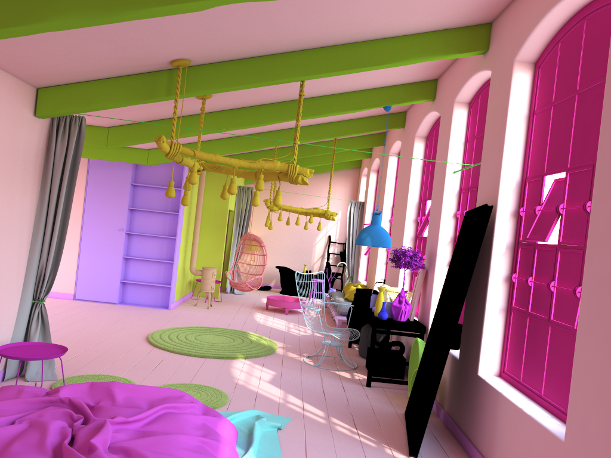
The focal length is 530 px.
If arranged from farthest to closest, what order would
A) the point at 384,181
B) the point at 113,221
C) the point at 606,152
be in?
1. the point at 384,181
2. the point at 113,221
3. the point at 606,152

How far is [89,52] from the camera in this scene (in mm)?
4570

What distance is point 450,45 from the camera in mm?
5376

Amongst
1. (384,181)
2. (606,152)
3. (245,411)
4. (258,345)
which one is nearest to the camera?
(606,152)

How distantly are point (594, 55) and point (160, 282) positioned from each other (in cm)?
854

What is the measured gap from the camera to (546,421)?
358 cm

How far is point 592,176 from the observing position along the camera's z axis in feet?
11.8

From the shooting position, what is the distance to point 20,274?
17.7ft

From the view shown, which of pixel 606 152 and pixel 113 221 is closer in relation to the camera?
pixel 606 152

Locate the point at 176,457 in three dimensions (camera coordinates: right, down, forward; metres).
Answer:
(-0.78, 1.35, 3.21)

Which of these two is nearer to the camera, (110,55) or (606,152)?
(606,152)

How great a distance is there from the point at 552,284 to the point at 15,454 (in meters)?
3.69

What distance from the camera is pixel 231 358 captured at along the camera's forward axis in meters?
7.03

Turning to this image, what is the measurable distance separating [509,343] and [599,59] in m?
2.39

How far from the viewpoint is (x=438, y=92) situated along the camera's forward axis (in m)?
7.26

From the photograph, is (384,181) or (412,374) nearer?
(412,374)

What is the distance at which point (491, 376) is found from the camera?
4.72 metres

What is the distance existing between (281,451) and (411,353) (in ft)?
8.03

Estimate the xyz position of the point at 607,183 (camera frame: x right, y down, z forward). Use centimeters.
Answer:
(175, -30, 307)

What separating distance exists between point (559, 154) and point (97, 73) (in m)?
4.22

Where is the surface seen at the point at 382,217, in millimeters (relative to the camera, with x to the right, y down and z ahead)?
(1574, -352, 10865)

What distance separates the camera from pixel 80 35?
4205 mm

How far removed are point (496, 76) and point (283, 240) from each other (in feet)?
36.1
